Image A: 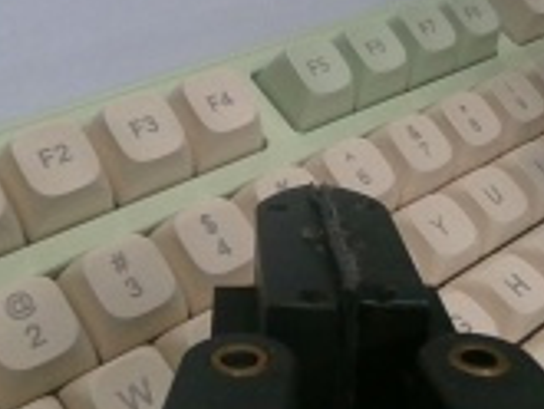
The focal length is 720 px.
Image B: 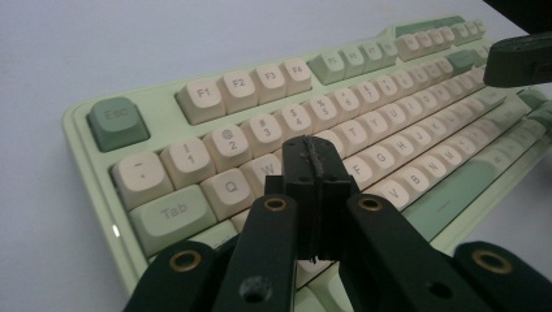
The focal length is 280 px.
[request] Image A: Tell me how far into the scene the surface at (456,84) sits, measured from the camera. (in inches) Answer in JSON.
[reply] {"answer_in": 7.6}
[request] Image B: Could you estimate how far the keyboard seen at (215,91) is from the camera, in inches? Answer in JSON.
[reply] {"answer_in": 5.2}
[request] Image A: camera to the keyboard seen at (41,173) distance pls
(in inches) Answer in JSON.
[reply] {"answer_in": 5.0}
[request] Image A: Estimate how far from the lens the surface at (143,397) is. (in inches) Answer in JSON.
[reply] {"answer_in": 4.5}
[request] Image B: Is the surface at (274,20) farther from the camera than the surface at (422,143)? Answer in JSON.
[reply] {"answer": true}
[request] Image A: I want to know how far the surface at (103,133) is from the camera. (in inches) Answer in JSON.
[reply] {"answer_in": 5.4}
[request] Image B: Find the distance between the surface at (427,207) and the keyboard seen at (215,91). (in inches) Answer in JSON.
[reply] {"answer_in": 4.7}
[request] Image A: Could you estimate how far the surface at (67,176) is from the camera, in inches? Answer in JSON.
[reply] {"answer_in": 5.1}
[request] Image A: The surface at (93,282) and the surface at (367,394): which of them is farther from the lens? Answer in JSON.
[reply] {"answer": "surface at (93,282)"}
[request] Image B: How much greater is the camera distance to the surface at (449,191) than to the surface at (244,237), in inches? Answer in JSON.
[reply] {"answer_in": 3.6}
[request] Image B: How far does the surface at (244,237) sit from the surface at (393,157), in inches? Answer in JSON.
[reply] {"answer_in": 4.6}
